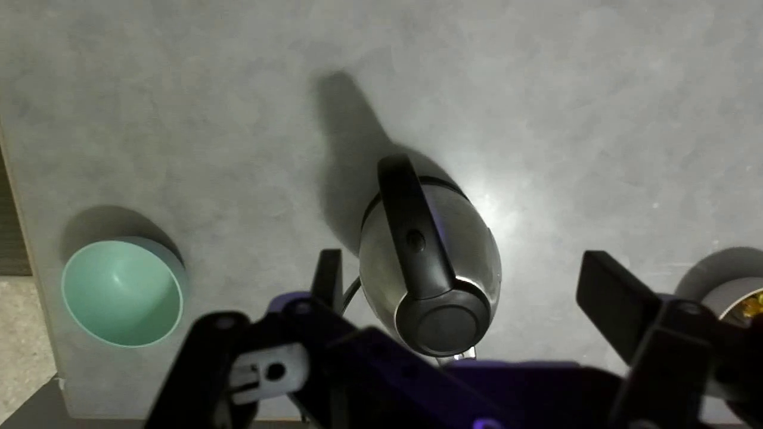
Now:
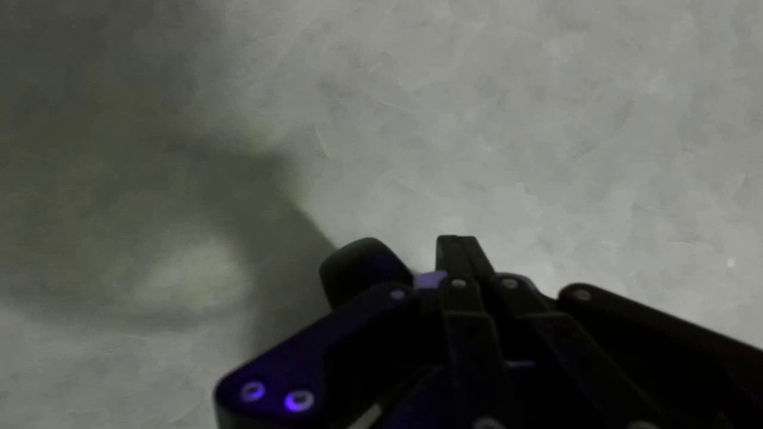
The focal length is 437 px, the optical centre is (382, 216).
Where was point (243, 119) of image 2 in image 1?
[343, 33]
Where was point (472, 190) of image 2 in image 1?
[489, 116]
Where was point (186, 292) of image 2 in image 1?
[290, 143]
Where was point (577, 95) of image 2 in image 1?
[590, 60]
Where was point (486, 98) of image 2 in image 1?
[520, 49]
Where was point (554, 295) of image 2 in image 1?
[523, 198]
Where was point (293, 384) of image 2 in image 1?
on the gripper
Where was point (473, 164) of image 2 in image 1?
[495, 98]
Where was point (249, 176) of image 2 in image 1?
[340, 76]
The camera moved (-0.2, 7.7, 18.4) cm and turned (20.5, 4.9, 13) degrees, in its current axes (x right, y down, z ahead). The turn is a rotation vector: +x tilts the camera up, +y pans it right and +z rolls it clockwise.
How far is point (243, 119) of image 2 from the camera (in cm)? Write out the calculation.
In image 1: (343, 33)
Lens distortion: small
Corrected for the turn = (343, 33) rotated by (-20.5, -4.9, -13) degrees = (288, 213)
Shift in y = 213 − 119 = 94 px
Pixels from centre = 213 − 216 = -3 px
Depth = (focal length × move down − pixels from centre × move ahead) / shift = (437 × 7.7 − (-3) × 18.4) / 94 = (3364.9 − (-55.2)) / 94 = 3420.1 / 94 = 36.4 cm
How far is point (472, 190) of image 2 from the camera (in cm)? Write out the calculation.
In image 1: (489, 116)
Lens distortion: small
Corrected for the turn = (489, 116) rotated by (-20.5, -4.9, -13) degrees = (441, 257)
Shift in y = 257 − 190 = 67 px
Pixels from centre = 257 − 216 = 41 px
Depth = (focal length × move down − pixels from centre × move ahead) / shift = (437 × 7.7 − 41 × 18.4) / 67 = (3364.9 − 754.4) / 67 = 2610.5 / 67 = 39.0 cm
